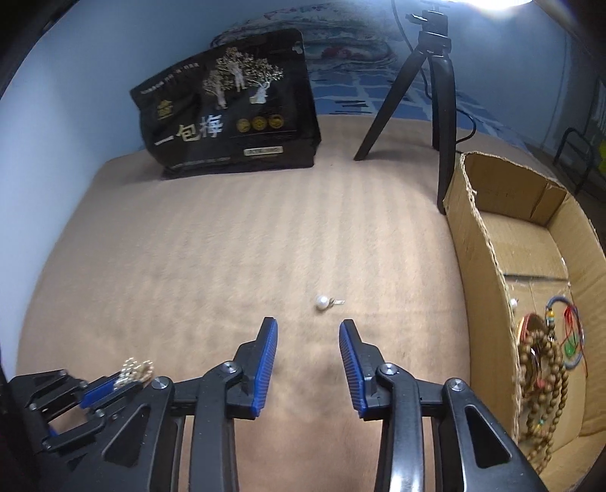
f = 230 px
What's the camera depth reading for point <156, 242>?
0.216 meters.
Which sits in front relative to the camera, point <222, 103> or point <319, 105>?
Point <222, 103>.
Find out if point <396, 378> is farther than 0.1 meters from the camera
(yes/no)
No.
What is the true 3D distance from point <156, 242> to point <273, 419>?
0.208 meters.
Quick one: point <273, 419> or point <109, 199>, which is farther out from the camera?
Point <109, 199>.
How far is point <411, 371> from where the picture was taken?
0.124 meters.
How far does point <222, 103> sit from point <109, 199>?
0.278 meters.
